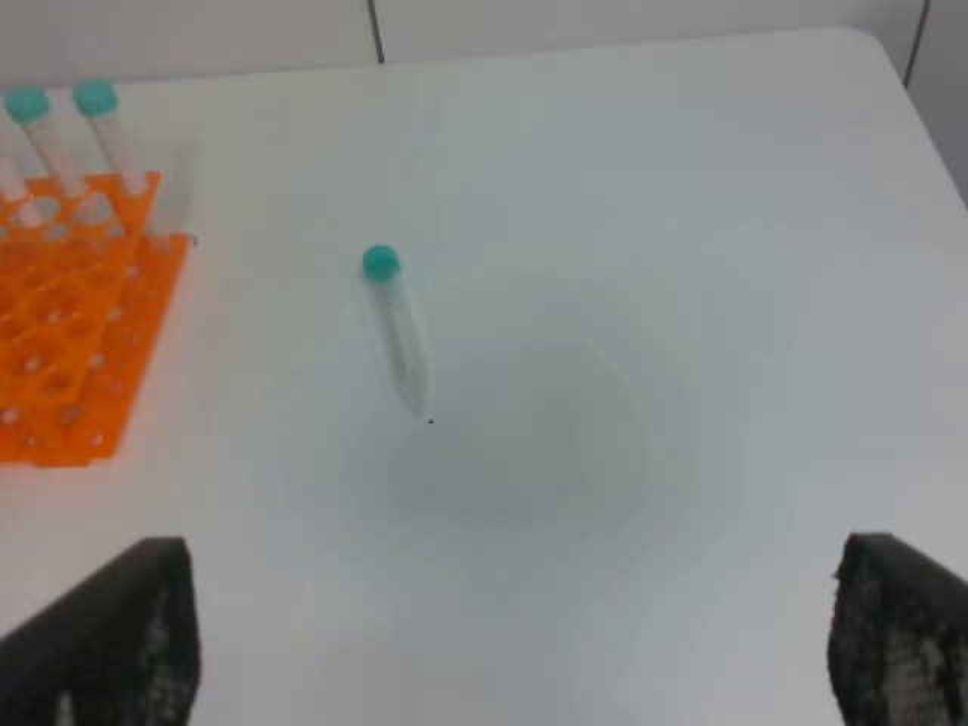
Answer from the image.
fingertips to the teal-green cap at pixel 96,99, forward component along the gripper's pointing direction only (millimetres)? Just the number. 398
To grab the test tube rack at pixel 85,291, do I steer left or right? left
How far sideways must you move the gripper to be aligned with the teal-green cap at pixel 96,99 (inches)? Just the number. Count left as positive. 7
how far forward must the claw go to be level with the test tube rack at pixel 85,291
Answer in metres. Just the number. 0.34
